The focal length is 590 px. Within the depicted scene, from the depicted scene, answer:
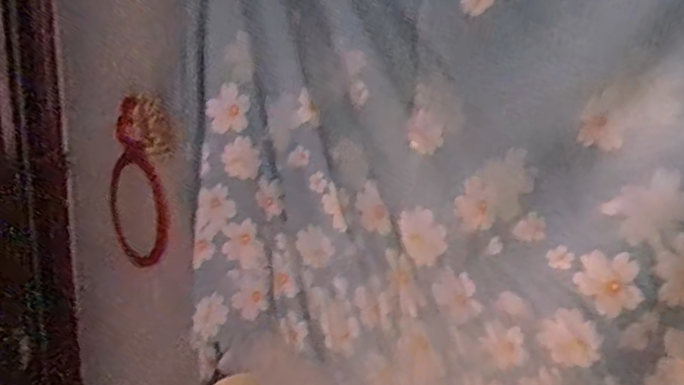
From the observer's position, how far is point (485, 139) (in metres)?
0.493

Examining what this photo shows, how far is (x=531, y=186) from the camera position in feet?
1.508

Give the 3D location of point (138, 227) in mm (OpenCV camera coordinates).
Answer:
(-360, 61, 1042)

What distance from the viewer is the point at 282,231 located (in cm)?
69.6

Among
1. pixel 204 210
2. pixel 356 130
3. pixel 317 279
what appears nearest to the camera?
pixel 356 130

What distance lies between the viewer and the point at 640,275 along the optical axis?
0.420 metres

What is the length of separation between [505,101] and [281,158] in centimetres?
27.0

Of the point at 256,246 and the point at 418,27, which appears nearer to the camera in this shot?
the point at 418,27

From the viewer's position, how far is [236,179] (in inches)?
28.10

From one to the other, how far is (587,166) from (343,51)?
0.858 ft

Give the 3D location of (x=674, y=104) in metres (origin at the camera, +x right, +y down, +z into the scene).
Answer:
(0.213, -0.056, 0.378)

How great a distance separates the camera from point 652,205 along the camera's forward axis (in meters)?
0.402

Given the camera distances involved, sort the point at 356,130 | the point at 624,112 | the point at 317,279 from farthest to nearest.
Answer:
the point at 317,279, the point at 356,130, the point at 624,112

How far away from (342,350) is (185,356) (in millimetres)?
386

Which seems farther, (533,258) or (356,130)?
(356,130)

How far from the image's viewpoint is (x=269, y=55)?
667mm

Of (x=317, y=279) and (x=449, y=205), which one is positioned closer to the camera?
(x=449, y=205)

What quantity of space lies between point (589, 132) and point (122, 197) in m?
0.760

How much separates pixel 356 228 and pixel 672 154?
11.82 inches

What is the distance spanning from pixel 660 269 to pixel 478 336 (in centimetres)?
16.0

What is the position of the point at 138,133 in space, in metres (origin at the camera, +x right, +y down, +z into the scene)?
(-0.303, -0.088, 0.881)

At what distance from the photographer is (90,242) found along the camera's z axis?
1.174 metres

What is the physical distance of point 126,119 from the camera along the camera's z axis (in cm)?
86.8
